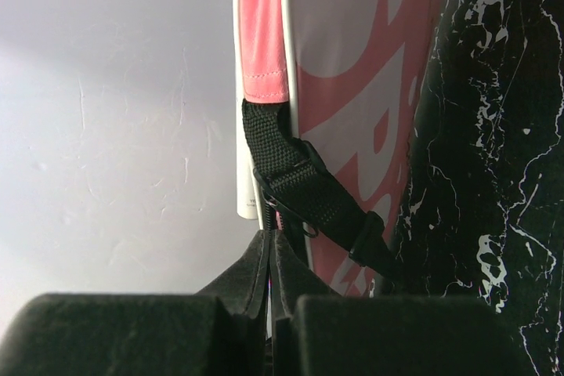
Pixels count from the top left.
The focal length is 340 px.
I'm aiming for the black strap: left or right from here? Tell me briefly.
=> Right, that's it.
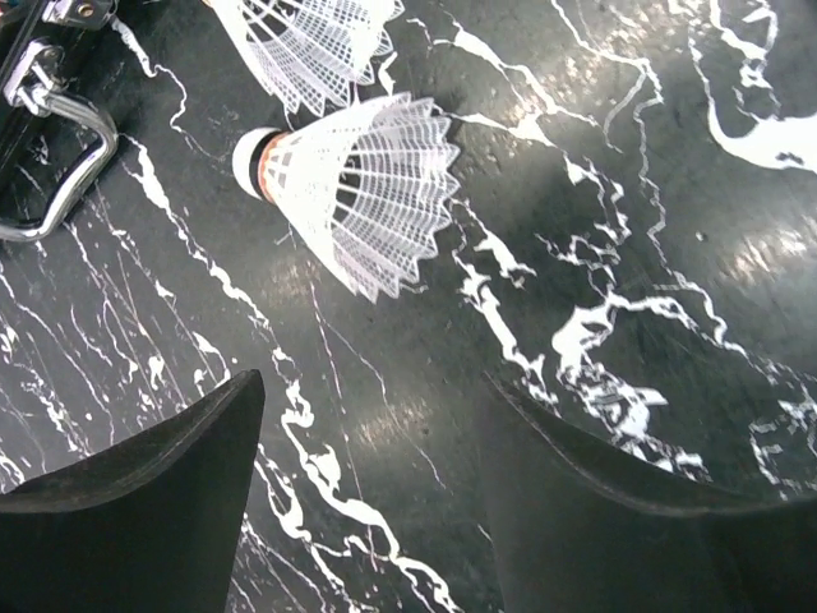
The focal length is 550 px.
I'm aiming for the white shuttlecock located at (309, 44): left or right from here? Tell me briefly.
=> Left, that's it.
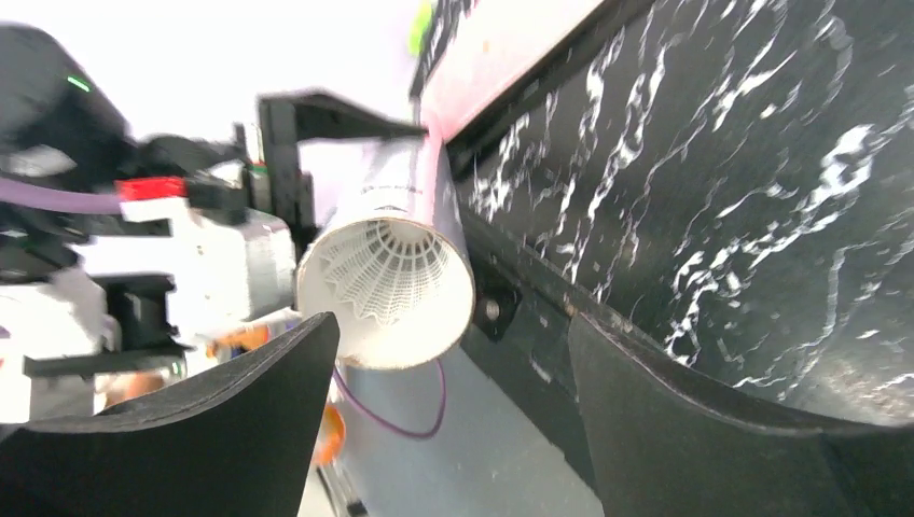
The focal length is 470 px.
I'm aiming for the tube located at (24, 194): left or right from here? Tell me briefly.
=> Left, that's it.
